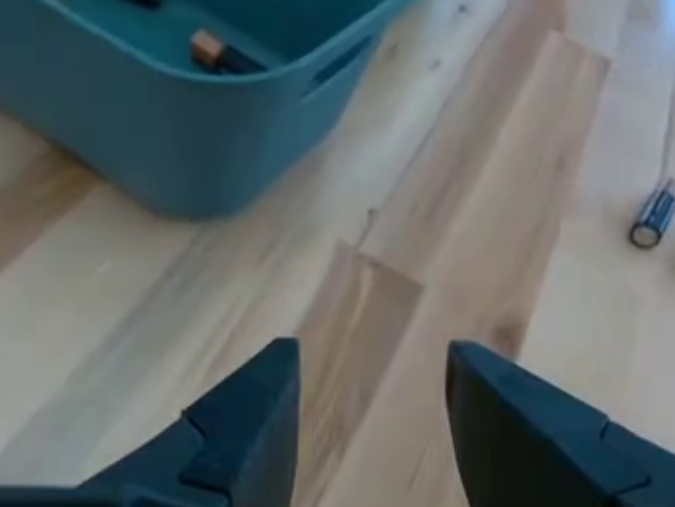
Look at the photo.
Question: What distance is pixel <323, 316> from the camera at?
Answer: 23.1 cm

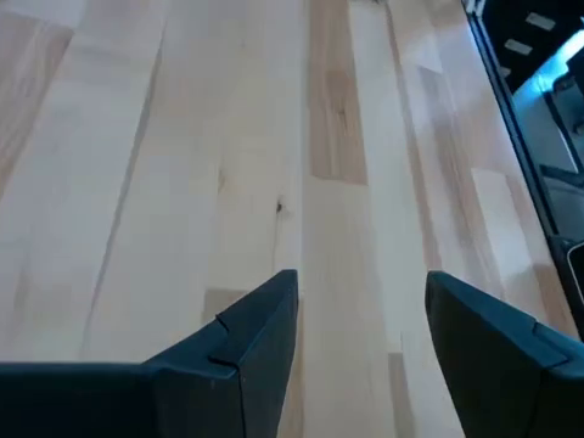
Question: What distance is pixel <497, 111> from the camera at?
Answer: 33.0 cm

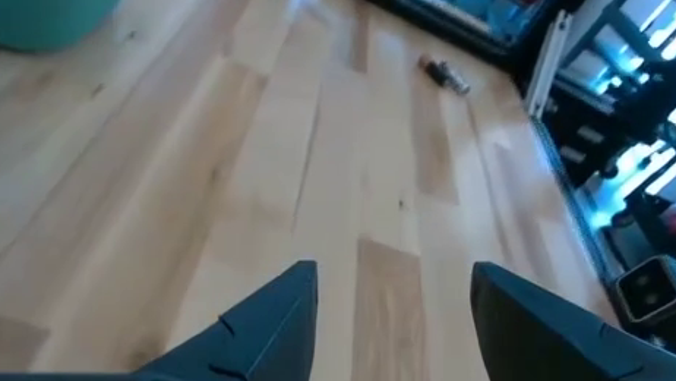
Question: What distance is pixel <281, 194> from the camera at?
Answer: 30.2 cm

